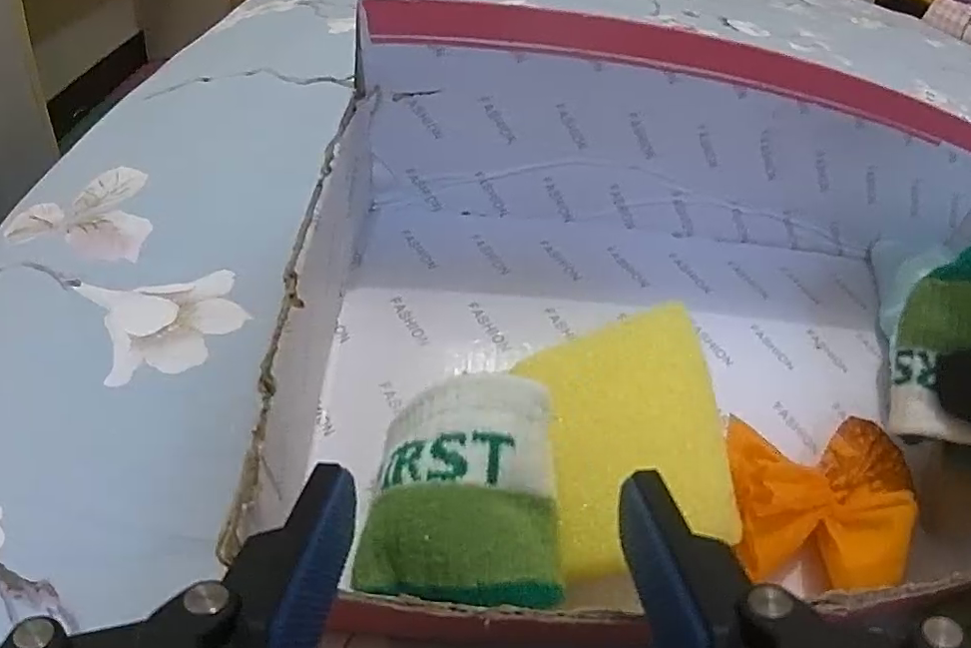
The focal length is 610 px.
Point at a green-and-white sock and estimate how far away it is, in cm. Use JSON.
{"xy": [460, 522], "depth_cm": 12.1}
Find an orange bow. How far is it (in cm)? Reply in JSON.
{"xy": [854, 499], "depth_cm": 14.9}
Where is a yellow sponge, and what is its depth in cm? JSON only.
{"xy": [633, 387], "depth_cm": 16.2}
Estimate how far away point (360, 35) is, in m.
0.183
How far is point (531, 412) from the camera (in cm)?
13.6
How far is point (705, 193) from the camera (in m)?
0.236
